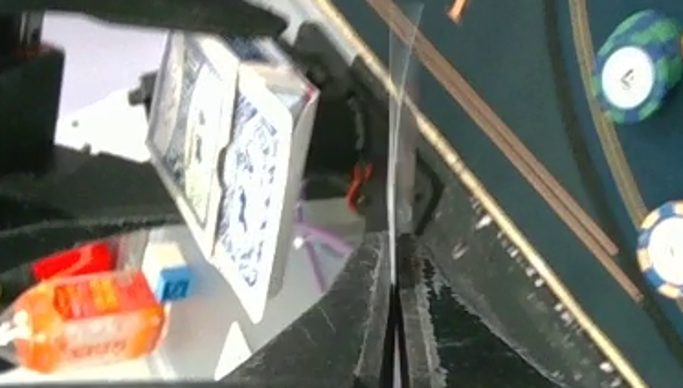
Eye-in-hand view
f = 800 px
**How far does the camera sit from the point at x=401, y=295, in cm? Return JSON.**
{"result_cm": 11.0}

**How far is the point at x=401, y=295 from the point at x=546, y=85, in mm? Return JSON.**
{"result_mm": 323}

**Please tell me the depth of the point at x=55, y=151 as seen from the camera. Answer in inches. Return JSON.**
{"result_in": 11.8}

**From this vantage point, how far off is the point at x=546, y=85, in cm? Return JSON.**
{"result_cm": 41.0}

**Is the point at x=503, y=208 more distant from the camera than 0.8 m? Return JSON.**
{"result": false}

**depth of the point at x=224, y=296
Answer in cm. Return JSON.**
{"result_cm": 79.4}

